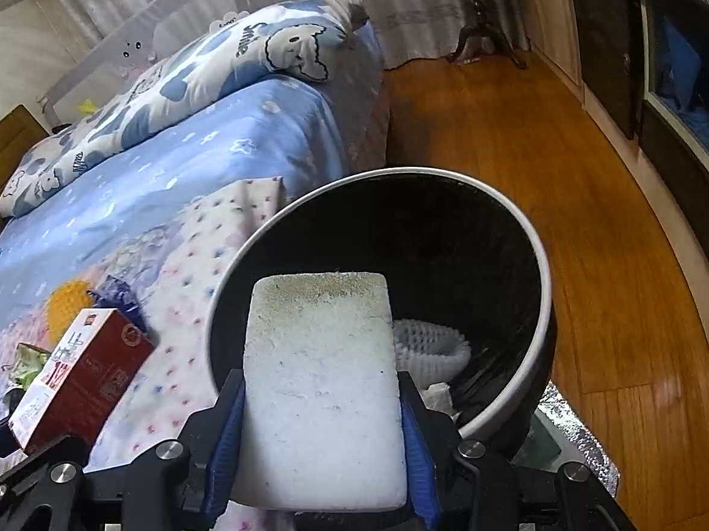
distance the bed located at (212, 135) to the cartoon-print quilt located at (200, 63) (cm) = 36.3
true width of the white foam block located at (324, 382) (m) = 0.044
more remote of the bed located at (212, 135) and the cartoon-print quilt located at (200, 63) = cartoon-print quilt
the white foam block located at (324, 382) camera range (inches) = 4.0
